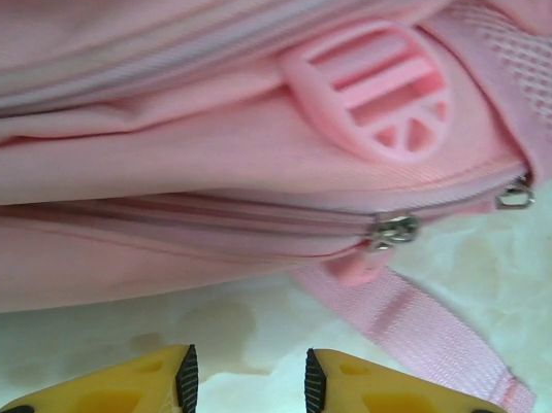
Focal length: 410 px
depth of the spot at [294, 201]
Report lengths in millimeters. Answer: Roughly 102 mm.
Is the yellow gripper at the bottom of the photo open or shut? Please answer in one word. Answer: Open
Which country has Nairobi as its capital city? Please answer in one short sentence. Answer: Nairobi is the capital city of Kenya.
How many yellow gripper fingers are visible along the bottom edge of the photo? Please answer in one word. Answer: Two
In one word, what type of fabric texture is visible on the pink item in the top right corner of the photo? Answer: Mesh
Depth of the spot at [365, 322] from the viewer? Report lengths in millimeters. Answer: I'd estimate 144 mm.
